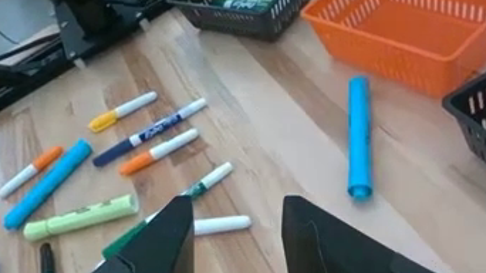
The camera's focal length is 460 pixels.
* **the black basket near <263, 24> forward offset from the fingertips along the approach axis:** 15.9 inches.
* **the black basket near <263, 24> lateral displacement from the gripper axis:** 2.5 inches to the right.
